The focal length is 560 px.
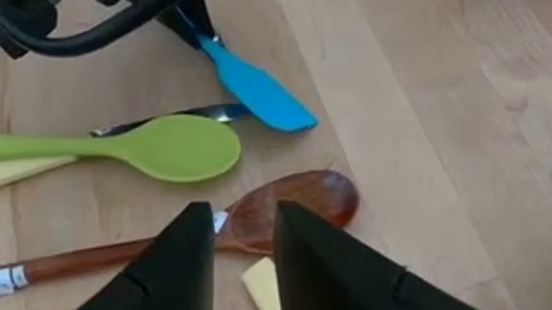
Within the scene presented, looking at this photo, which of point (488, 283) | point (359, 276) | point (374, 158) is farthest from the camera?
point (374, 158)

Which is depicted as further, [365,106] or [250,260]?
[365,106]

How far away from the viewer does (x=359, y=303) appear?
6.8 cm

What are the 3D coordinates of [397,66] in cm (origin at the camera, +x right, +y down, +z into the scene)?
(7.0, -5.3, 34.7)

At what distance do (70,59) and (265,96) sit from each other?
0.442ft

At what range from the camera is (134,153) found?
0.310 m

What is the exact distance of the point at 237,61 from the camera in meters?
0.339

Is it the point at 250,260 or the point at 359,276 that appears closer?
the point at 359,276

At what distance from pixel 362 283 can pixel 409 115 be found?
269 millimetres

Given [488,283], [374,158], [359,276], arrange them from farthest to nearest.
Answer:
[374,158] → [488,283] → [359,276]

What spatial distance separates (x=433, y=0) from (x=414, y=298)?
33.0 centimetres

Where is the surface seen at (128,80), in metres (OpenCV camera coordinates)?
(-0.094, -0.047, 0.345)

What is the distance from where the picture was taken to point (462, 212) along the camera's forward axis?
0.306 m

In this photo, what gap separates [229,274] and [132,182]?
7.7cm

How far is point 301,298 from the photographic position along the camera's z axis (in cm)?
8.8

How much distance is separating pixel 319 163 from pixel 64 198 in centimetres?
14.6

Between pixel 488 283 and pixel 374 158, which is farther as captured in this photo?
pixel 374 158

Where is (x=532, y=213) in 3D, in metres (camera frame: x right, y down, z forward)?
(0.126, 0.029, 0.305)

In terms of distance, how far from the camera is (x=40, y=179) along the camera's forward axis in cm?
31.4

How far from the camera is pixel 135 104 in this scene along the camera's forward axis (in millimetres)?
337

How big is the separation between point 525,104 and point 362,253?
0.283 m

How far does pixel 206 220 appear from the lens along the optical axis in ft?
0.314

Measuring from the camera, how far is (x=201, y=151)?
1.015 ft
